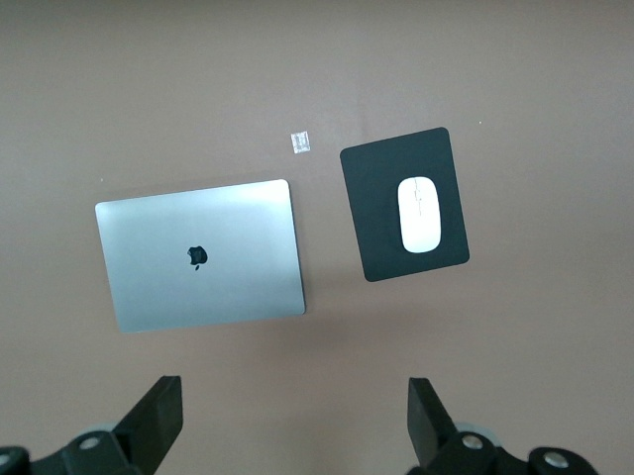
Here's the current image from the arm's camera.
Input: What is the true length of the mouse, not its size in pixels?
Output: 11.4 centimeters.
Input: What's the mouse's width?
Output: 5.9 centimeters.
Input: How far from the camera would you say the closed silver laptop is?
Output: 58.9 centimeters.
